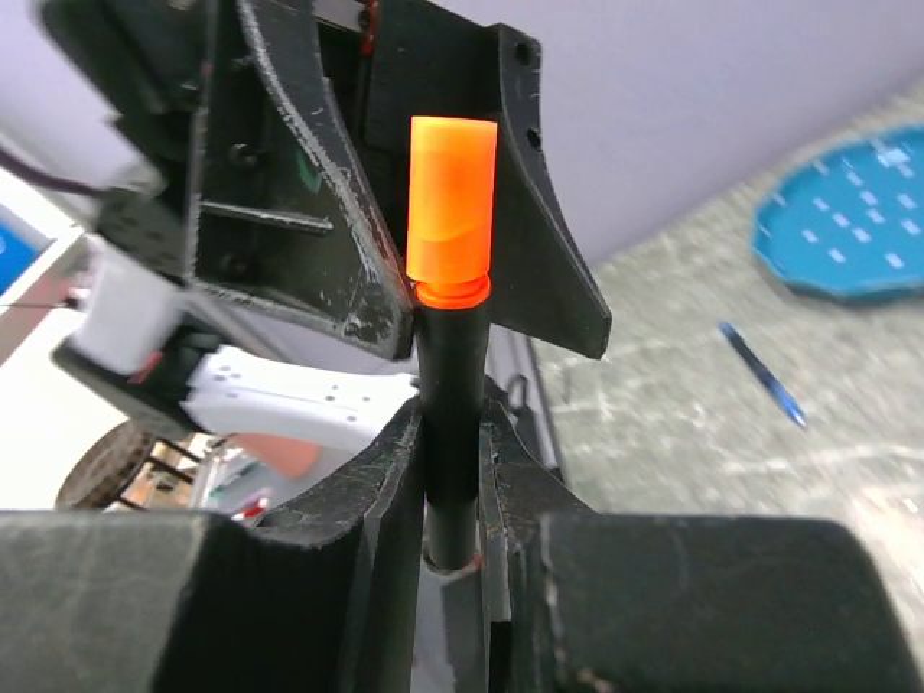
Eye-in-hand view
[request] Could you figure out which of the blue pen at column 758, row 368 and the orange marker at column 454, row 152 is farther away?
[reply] The blue pen, by depth.
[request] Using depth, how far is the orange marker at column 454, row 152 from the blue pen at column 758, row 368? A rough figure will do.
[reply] It's about 0.42 meters.
